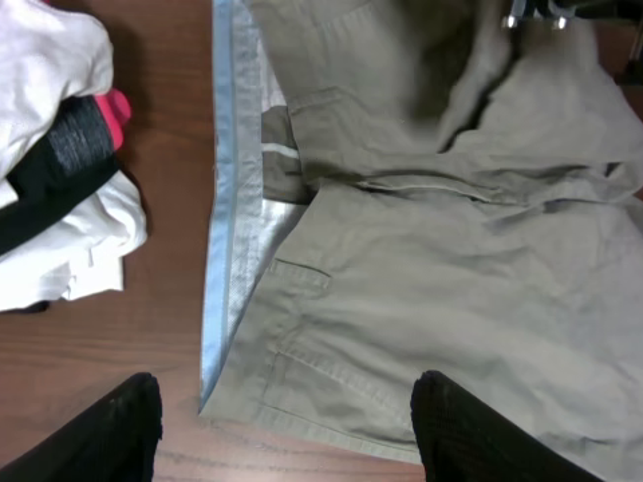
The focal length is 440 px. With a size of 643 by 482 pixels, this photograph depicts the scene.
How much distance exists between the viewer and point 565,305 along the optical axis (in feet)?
1.336

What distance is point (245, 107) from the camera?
376mm

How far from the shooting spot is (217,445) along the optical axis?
0.330 m

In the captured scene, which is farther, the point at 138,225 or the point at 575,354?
the point at 575,354

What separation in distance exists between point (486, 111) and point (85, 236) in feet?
1.132

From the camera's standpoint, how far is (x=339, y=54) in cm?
40.2

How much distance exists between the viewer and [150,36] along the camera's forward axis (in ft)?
1.211

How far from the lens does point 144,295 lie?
0.336 metres

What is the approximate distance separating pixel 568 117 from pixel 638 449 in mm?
299

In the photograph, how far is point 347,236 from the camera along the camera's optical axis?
14.84 inches

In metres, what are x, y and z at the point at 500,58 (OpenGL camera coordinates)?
(0.155, 0.160, -0.391)

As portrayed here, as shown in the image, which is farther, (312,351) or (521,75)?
(521,75)

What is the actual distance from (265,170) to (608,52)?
1.194 feet

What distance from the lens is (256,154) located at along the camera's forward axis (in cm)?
37.2

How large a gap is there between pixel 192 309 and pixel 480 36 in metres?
0.343

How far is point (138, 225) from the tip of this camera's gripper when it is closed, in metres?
0.262

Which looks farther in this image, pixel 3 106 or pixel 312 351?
pixel 312 351

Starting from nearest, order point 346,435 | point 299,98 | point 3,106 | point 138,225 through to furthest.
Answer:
point 3,106, point 138,225, point 346,435, point 299,98

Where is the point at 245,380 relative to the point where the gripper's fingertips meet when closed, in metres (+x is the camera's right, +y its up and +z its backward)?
(-0.053, -0.078, -0.247)

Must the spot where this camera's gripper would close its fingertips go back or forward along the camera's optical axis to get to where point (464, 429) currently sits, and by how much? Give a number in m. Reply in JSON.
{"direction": "back", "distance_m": 0.022}

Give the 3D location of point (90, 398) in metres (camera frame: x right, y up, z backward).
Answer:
(-0.176, -0.120, -0.317)

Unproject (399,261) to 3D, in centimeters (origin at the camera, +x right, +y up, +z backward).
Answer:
(6.7, -1.8, -38.3)

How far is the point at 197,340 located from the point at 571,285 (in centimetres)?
33.6

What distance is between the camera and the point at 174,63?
37.0cm

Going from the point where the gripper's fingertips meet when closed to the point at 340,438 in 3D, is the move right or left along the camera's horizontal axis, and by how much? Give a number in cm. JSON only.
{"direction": "right", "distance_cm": 2.3}

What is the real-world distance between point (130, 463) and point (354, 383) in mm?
297

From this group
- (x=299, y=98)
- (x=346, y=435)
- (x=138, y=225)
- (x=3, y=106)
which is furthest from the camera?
(x=299, y=98)
